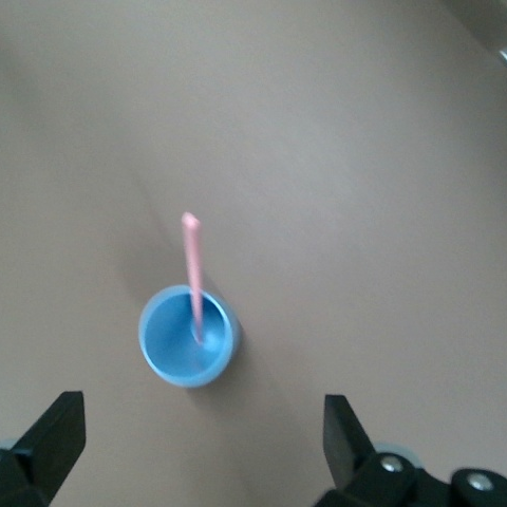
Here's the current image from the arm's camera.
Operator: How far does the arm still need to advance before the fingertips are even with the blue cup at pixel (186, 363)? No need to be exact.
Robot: 22 cm
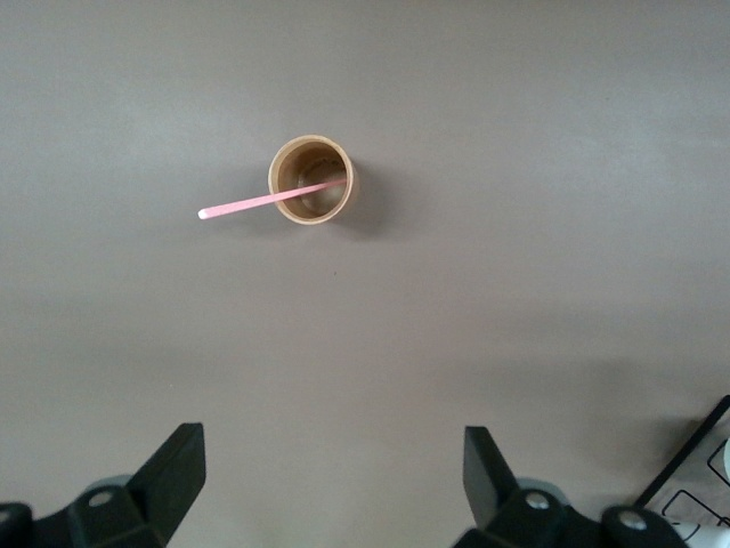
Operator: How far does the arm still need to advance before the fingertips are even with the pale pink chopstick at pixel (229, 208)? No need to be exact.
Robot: 22 cm
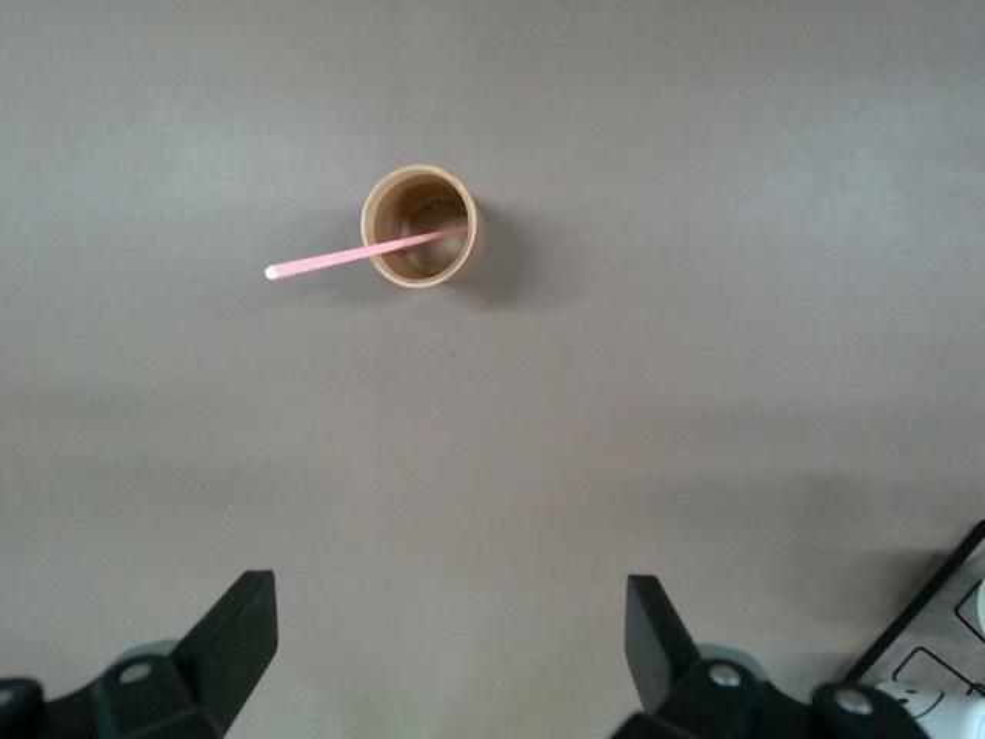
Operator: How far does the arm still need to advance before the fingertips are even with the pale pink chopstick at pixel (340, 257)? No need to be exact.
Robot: 23 cm
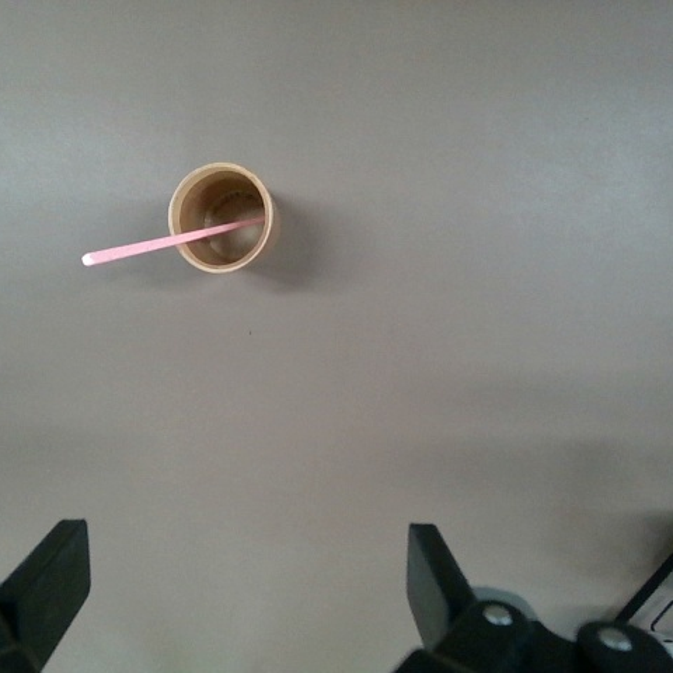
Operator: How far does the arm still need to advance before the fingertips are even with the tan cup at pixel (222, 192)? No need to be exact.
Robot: 34 cm
